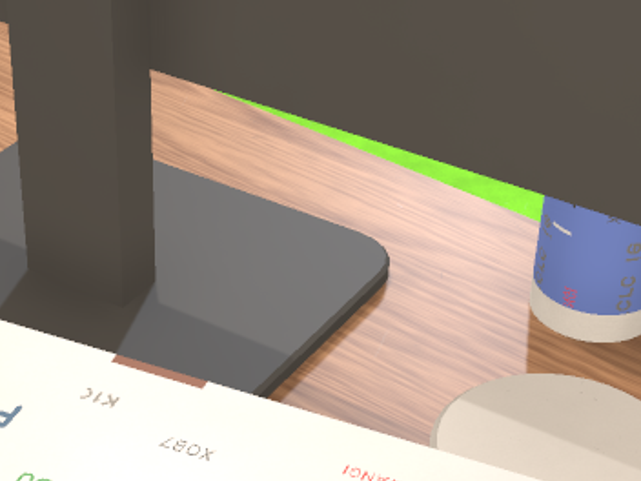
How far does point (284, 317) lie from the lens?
2.314 feet

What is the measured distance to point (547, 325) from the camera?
725 mm

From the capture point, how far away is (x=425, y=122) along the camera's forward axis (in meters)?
0.607

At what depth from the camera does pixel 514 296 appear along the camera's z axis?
74.4 centimetres

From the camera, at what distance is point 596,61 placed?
0.558 metres

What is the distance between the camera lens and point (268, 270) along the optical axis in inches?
28.97

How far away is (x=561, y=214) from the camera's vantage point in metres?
0.694

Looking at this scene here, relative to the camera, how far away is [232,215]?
2.539 ft

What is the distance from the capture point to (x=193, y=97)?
89.4cm
